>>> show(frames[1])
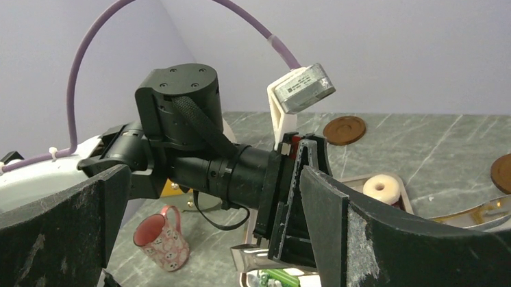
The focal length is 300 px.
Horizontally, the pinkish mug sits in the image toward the left.
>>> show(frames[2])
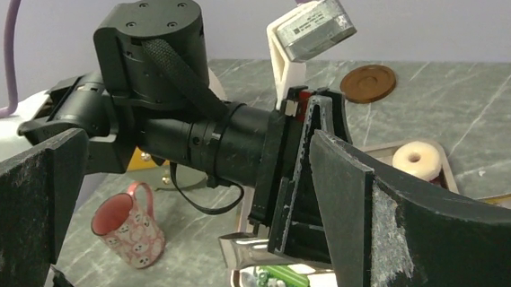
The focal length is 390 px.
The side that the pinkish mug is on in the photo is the left.
